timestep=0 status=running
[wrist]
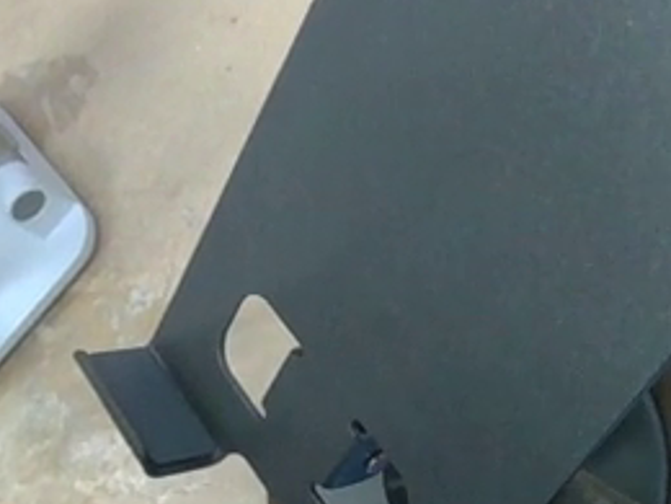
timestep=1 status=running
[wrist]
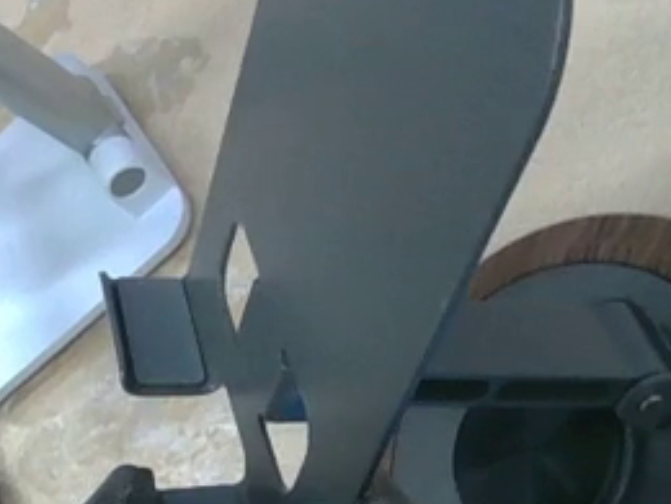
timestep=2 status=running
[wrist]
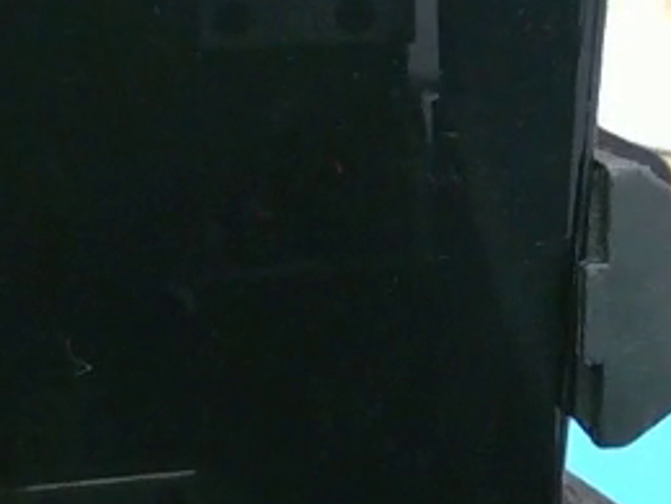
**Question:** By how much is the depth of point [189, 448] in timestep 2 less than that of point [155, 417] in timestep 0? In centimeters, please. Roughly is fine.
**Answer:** 6cm

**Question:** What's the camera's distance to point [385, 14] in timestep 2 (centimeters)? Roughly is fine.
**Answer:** 10cm

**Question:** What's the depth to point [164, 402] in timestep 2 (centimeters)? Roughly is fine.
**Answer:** 10cm

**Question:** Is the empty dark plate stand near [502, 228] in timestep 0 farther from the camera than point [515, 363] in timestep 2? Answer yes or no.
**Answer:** yes

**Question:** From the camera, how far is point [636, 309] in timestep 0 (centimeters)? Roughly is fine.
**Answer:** 12cm

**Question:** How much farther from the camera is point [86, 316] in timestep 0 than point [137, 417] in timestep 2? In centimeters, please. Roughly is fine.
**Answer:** 17cm

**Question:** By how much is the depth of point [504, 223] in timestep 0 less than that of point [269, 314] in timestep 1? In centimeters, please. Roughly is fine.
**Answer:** 2cm

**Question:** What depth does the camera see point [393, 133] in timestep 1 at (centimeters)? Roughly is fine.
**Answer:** 12cm

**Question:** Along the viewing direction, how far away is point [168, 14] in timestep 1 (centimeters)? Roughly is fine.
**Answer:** 30cm

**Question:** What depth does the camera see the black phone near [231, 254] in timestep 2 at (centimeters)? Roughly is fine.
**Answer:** 10cm

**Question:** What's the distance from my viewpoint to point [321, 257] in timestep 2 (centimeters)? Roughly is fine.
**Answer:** 10cm

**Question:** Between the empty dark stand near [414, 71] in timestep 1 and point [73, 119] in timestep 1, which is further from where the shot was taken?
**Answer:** point [73, 119] in timestep 1

